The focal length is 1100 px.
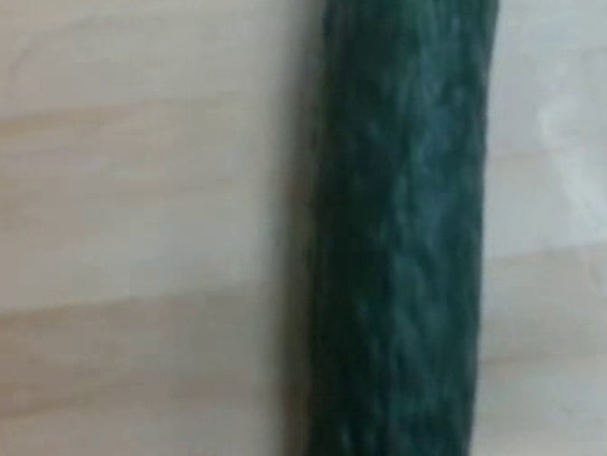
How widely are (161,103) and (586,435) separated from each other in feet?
0.414

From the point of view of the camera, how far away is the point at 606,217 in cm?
26.3

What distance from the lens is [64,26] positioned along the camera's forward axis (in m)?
0.273

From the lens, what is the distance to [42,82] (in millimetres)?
269

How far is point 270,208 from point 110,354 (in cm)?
5.1

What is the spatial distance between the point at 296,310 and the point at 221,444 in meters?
0.035

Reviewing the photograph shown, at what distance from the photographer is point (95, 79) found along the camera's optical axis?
26.9 cm

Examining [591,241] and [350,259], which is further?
[591,241]

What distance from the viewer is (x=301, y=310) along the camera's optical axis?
0.255m

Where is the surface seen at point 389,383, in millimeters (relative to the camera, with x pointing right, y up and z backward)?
(17, -30, -214)

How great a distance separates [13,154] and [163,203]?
3.8 centimetres

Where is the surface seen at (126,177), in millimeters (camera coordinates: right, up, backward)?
(-42, 12, -263)

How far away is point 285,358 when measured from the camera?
25.2 cm

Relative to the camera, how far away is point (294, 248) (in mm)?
259

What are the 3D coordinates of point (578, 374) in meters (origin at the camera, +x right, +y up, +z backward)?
(0.063, -0.034, -0.253)

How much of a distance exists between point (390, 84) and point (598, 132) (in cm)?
6.8

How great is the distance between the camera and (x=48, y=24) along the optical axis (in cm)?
27.3

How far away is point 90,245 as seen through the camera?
0.258m

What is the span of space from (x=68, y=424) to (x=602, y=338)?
124 millimetres

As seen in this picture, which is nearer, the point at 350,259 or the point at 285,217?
the point at 350,259

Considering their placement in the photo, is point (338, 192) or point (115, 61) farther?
point (115, 61)
